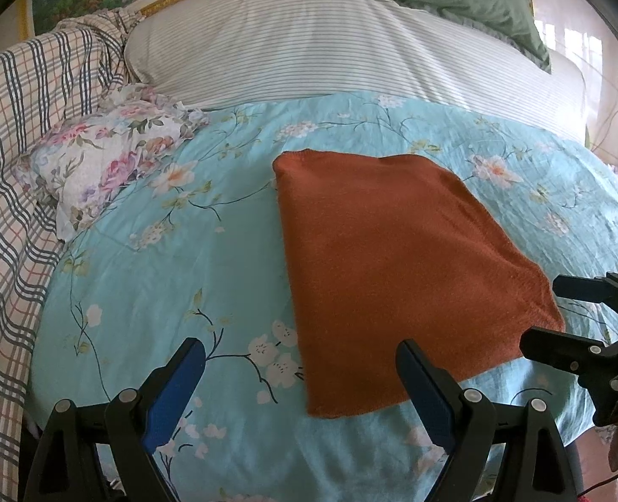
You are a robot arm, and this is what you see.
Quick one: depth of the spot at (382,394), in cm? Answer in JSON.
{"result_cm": 14.3}

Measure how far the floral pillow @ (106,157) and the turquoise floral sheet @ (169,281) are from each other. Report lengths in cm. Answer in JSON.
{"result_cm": 35.2}

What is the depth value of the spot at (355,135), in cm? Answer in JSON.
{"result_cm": 44.5}

